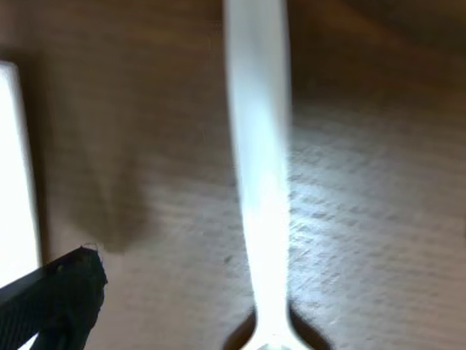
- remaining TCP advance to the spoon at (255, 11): 0.5cm.
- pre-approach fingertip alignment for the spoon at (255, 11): Left 0.5cm; up 6.0cm.
